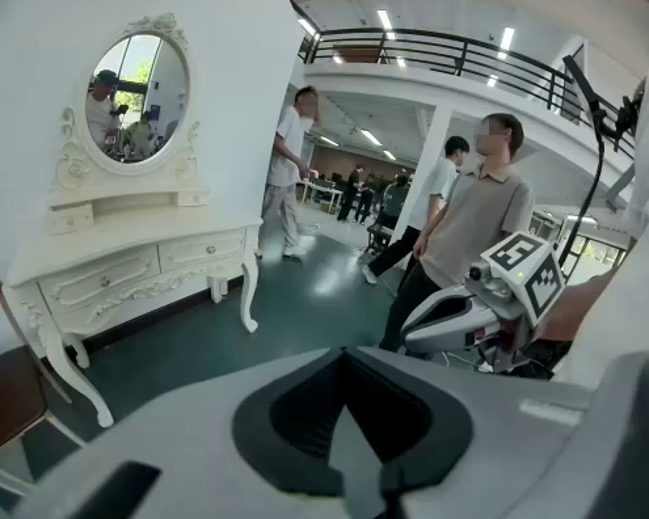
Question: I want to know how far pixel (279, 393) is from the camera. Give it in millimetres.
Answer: 64 millimetres.

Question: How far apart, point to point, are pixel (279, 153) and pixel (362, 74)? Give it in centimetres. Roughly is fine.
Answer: 317 centimetres.

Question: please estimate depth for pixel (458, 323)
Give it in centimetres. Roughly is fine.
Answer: 17 centimetres.

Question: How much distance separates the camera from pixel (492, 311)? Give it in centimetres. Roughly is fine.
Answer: 16 centimetres.

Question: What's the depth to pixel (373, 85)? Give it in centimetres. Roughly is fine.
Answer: 304 centimetres.

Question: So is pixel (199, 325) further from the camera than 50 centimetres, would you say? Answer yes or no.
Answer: Yes.

